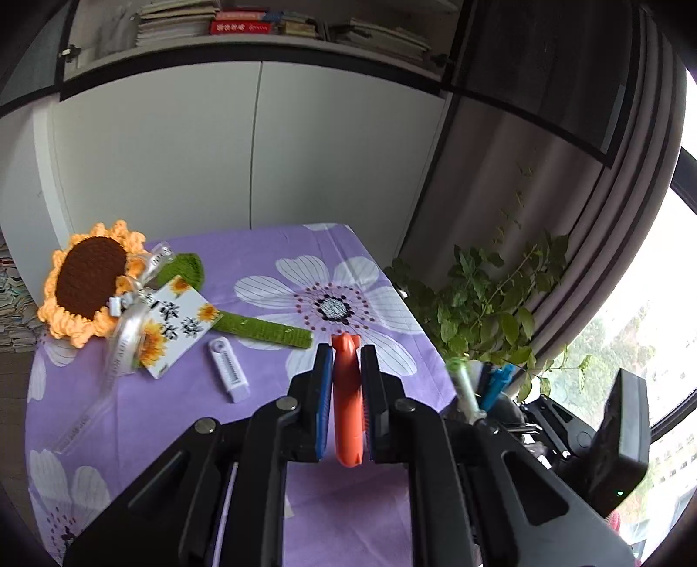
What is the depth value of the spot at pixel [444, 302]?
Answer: 564 mm
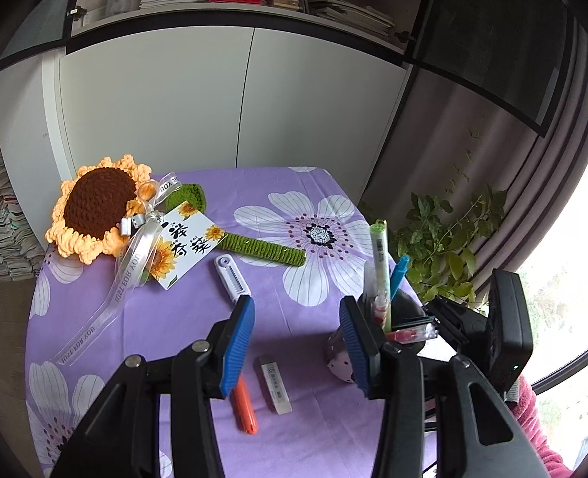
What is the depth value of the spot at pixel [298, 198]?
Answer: 438 mm
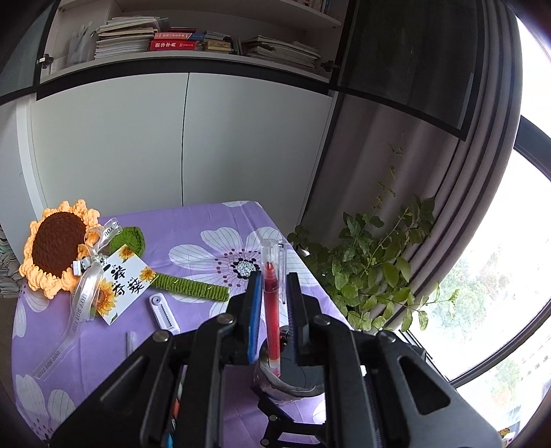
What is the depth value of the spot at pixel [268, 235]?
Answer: 438 mm
